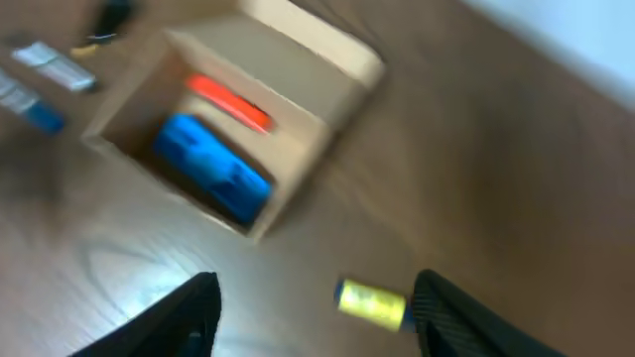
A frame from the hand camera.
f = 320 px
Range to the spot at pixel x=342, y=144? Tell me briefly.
16.5 inches from the camera.

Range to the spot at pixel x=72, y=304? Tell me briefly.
14.7 inches from the camera.

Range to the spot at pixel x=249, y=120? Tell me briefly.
15.2 inches from the camera.

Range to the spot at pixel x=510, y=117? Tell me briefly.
17.2 inches from the camera.

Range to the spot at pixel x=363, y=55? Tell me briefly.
15.9 inches from the camera.

